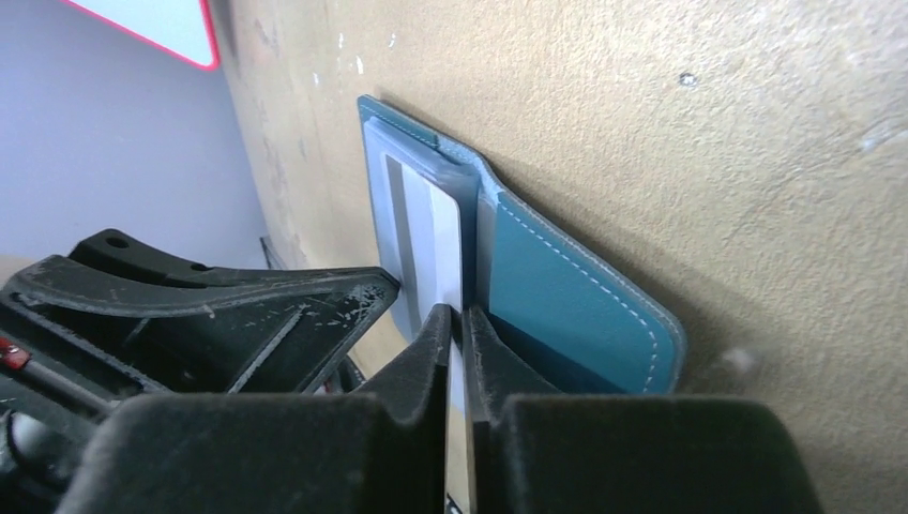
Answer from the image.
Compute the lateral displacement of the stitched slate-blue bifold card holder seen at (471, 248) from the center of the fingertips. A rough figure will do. About 4 mm to the right, I think.
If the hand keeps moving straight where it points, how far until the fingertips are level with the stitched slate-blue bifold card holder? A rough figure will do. About 5 mm.
